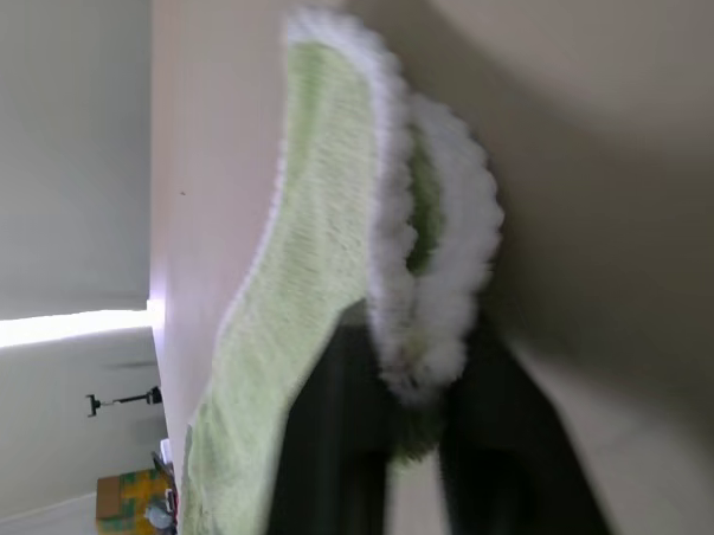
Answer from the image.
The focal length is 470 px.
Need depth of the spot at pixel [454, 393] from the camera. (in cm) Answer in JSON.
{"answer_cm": 6}
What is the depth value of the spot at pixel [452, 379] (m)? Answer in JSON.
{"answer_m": 0.07}
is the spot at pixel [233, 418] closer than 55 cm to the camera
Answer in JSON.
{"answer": true}
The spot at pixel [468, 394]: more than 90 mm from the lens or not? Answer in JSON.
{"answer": false}
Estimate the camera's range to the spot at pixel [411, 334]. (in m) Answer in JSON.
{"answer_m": 0.07}
